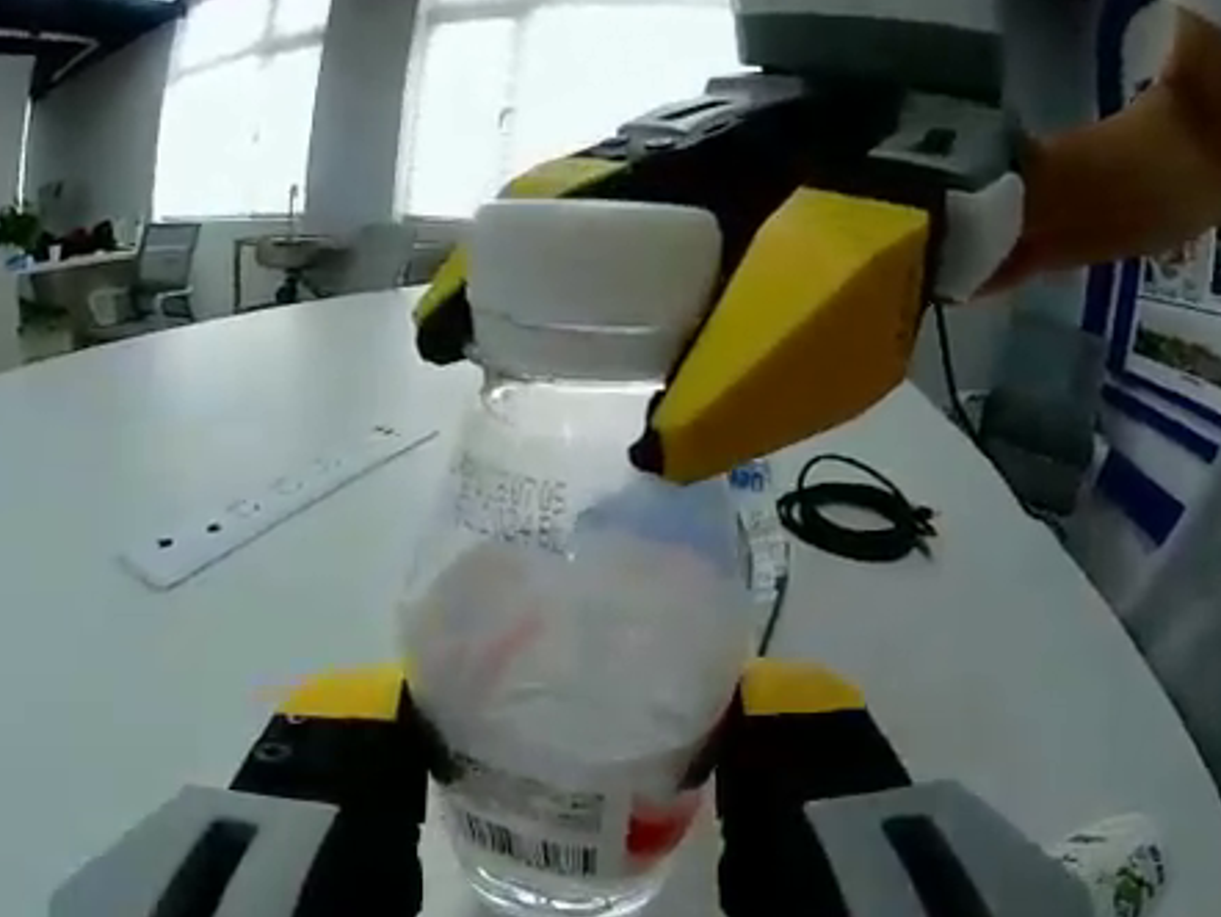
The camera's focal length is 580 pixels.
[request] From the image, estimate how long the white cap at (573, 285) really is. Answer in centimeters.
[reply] 3.1 centimeters
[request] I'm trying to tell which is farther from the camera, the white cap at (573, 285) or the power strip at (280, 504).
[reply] the power strip
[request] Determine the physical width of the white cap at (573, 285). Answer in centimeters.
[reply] 2.1 centimeters
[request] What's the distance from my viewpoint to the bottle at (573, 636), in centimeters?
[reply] 7.1 centimeters
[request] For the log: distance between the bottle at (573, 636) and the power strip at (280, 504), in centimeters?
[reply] 33.3 centimeters
